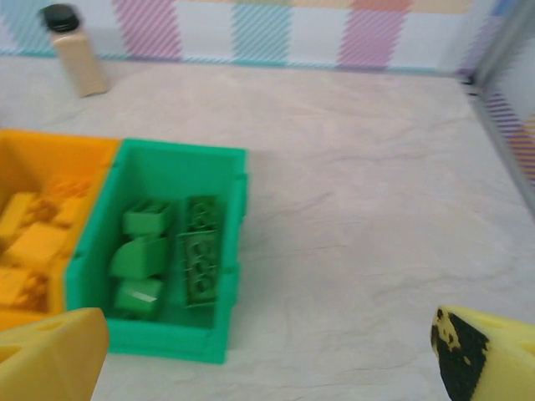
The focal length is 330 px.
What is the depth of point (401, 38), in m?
0.53
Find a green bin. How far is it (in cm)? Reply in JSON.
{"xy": [180, 162], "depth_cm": 31.5}
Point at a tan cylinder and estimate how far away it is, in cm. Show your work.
Position in the image: (79, 54)
Endpoints: (59, 57), (89, 43)
Apparent size = sqrt((89 - 59)^2 + (57 - 43)^2) = 33 px
True size: about 4.1 cm
Distance = focal length * true size / apparent size = 330 * 4.1 / 33 = 41.0 cm
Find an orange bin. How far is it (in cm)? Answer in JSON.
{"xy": [58, 154], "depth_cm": 31.8}
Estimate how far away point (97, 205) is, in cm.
26.6
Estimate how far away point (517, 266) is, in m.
0.34
